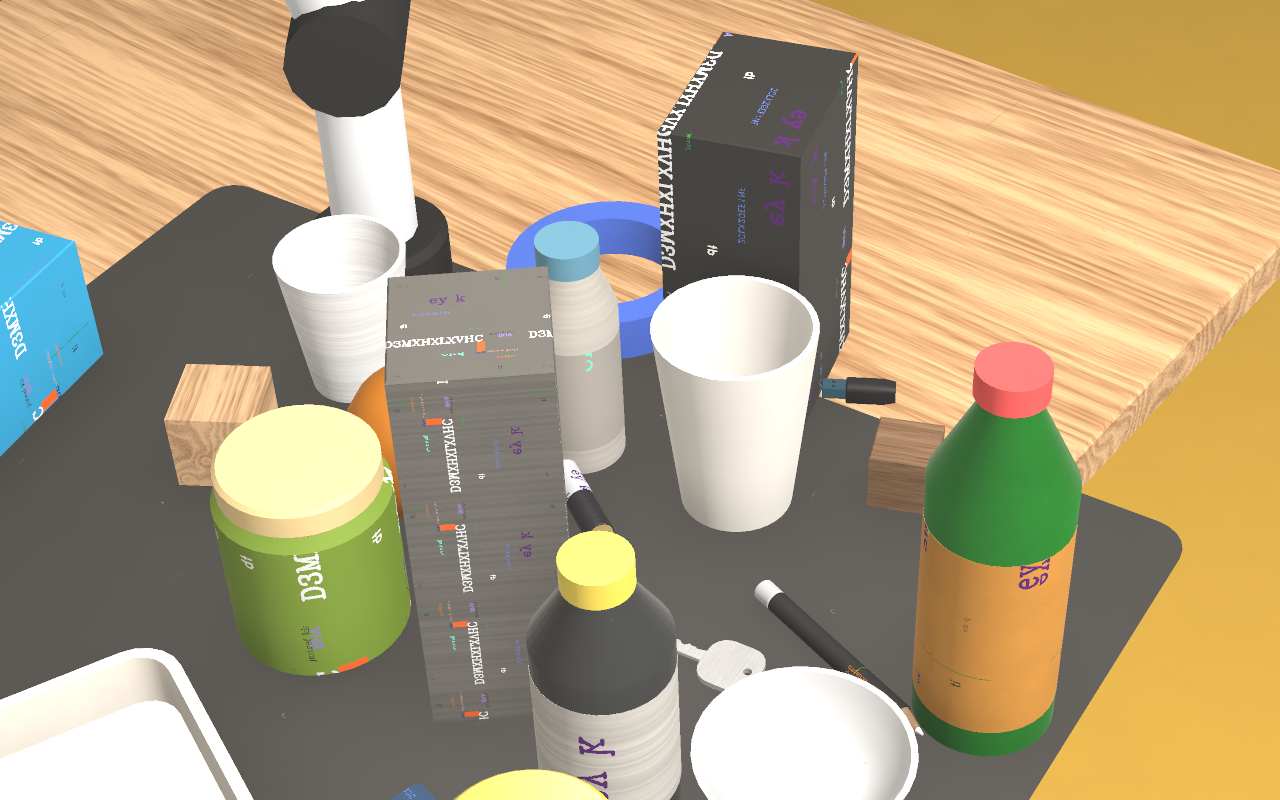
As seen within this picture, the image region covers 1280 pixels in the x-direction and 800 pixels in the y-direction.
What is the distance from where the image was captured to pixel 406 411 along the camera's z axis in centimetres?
83.7

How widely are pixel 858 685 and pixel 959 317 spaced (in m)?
0.290

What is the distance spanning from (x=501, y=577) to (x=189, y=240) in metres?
0.422

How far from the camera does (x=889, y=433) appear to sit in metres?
1.041

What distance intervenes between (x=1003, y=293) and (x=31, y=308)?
0.505 m

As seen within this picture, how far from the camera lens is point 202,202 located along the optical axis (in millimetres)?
1262

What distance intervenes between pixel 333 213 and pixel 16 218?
0.725 ft

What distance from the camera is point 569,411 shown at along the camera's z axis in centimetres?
104.7

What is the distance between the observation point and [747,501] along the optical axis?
1022 millimetres

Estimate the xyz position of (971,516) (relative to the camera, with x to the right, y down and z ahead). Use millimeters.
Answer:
(128, 45, 846)

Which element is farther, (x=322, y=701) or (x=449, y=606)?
(x=322, y=701)

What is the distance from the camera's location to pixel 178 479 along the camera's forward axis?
1075 millimetres

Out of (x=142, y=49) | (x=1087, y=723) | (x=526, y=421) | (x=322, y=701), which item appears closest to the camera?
(x=526, y=421)

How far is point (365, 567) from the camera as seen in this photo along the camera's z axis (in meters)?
0.942

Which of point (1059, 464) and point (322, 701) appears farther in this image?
point (322, 701)

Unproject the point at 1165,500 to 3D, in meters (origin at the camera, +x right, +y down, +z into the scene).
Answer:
(0.470, 0.090, 1.955)

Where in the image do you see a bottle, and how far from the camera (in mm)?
(584, 345), 1022 mm

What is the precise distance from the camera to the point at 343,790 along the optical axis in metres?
0.927
